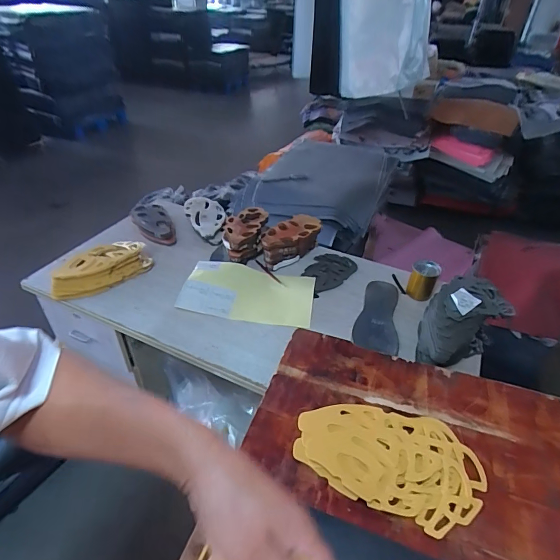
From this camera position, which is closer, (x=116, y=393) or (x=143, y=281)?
(x=116, y=393)

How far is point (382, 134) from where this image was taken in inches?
98.27

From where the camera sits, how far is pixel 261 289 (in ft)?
3.49

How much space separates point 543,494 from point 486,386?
0.18 metres

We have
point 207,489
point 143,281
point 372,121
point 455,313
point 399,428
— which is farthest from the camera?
point 372,121

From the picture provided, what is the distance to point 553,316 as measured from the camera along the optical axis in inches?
61.39

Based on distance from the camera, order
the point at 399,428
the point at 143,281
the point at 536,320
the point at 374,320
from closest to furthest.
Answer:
the point at 399,428 < the point at 374,320 < the point at 143,281 < the point at 536,320

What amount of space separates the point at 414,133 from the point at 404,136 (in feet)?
0.22

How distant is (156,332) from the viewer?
915 millimetres

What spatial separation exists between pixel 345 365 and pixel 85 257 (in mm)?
772

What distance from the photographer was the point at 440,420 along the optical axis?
59.6 centimetres

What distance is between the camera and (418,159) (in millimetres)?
2480

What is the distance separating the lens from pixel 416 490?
508 mm

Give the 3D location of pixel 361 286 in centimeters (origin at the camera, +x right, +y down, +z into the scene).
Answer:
(22.8, 2.0, 104.7)

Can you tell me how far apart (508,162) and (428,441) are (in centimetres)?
234.5

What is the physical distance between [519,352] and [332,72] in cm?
135.4

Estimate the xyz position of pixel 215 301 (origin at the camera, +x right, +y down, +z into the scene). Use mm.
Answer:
(-174, 58, 1011)

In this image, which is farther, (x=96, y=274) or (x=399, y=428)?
(x=96, y=274)

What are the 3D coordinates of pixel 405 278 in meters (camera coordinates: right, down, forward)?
(0.367, -0.003, 1.100)

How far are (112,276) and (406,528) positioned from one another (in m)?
0.90

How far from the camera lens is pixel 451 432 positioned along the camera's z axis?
0.57 m

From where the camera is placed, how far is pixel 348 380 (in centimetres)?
66.3

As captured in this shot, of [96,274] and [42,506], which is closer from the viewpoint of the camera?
[96,274]
